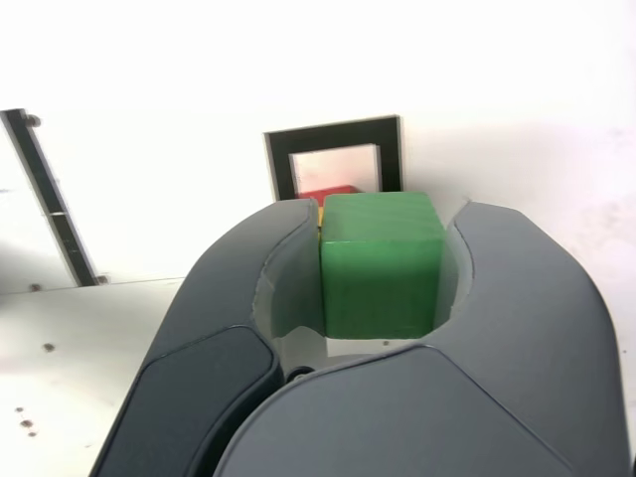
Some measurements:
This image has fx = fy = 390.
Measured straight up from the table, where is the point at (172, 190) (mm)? 0 millimeters
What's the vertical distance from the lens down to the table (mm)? 286 millimeters
